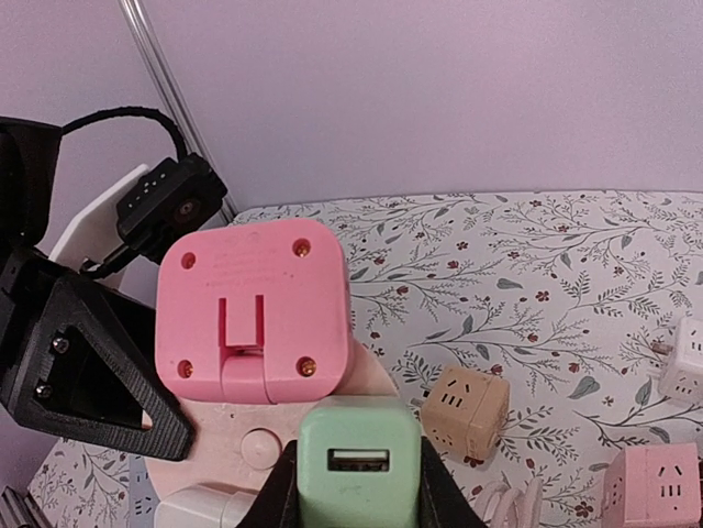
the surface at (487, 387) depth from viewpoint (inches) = 10.4
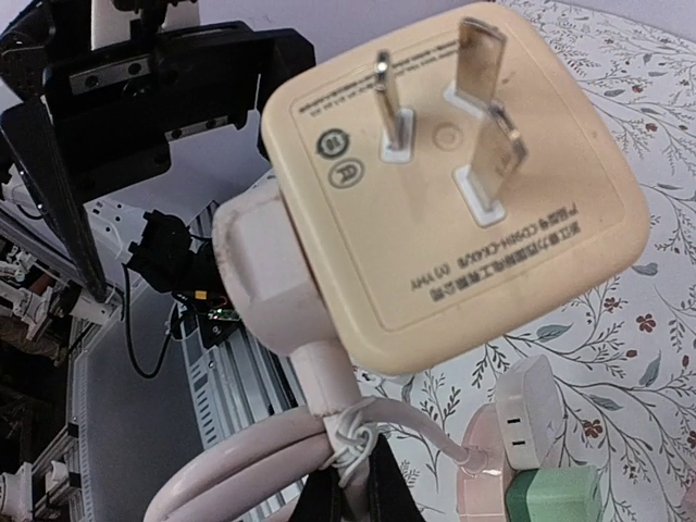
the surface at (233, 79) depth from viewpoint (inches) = 6.0
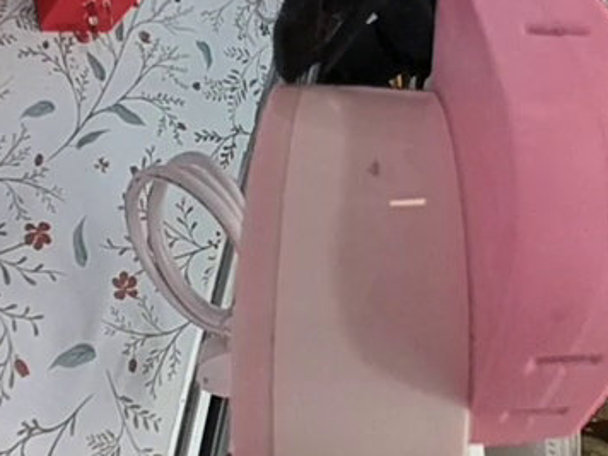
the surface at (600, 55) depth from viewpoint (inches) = 2.1
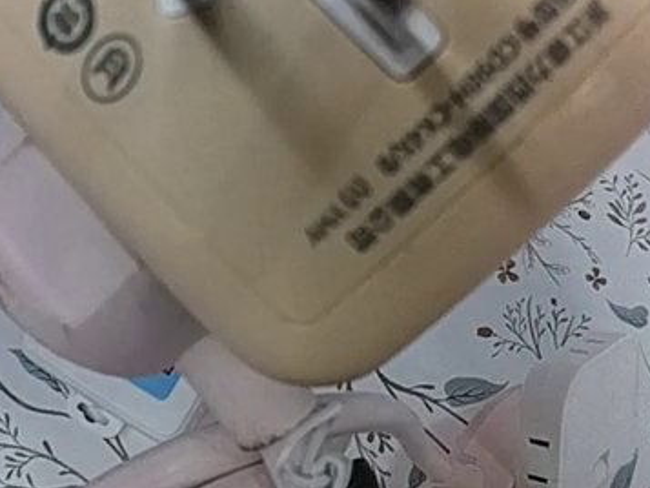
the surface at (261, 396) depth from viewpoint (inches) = 2.8
